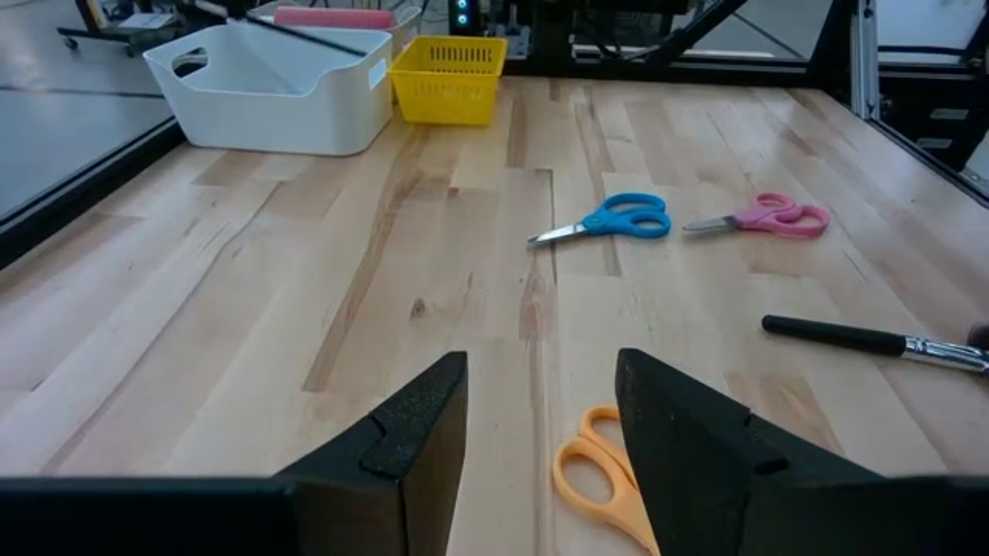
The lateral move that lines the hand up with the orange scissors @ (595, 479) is 32 millimeters to the right.
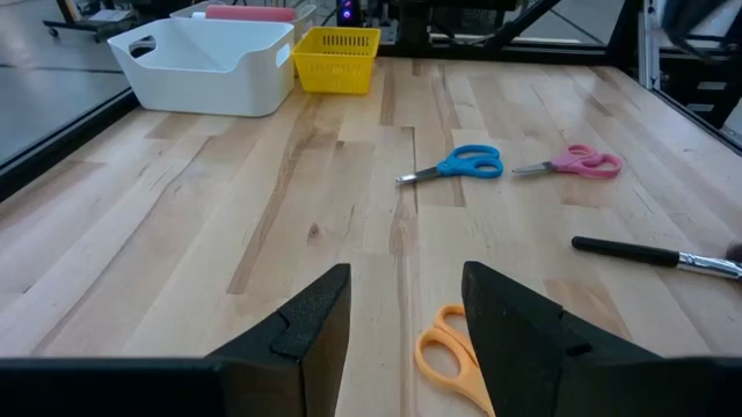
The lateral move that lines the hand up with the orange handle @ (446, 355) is 33 millimeters to the right.
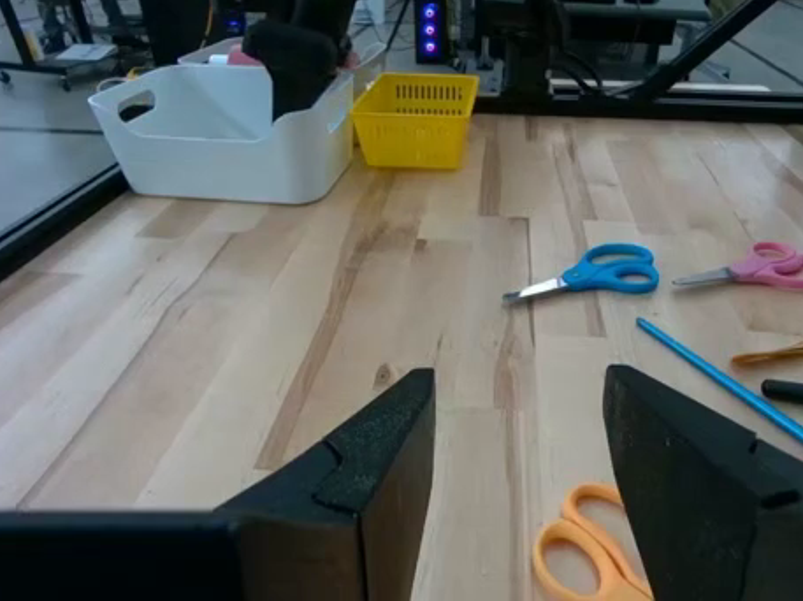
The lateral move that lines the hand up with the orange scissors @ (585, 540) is 36 millimeters to the right.
